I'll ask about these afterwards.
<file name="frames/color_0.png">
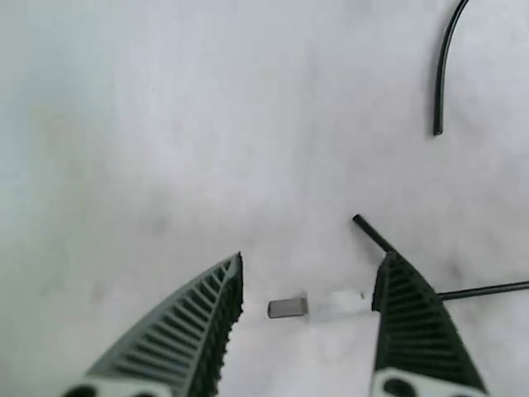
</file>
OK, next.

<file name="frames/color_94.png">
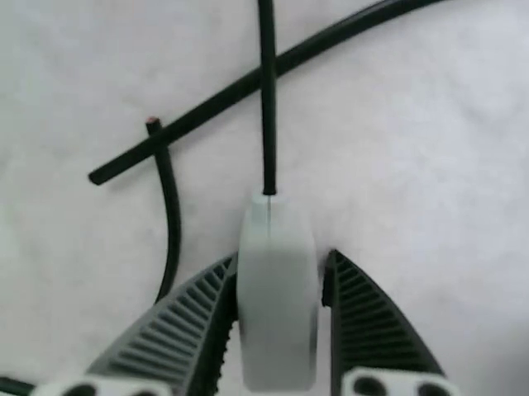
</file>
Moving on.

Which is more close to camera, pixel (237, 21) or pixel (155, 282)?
pixel (237, 21)
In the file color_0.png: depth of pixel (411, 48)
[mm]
174 millimeters
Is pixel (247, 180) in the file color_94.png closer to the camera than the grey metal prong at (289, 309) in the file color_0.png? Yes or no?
yes
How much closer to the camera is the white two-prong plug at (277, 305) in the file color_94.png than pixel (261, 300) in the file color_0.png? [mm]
61 millimeters
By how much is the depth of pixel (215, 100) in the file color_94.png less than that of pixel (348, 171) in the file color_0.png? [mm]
75 millimeters
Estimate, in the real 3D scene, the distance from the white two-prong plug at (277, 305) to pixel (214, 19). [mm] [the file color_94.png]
76 millimeters
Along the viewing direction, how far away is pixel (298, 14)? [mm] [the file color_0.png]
181 millimeters
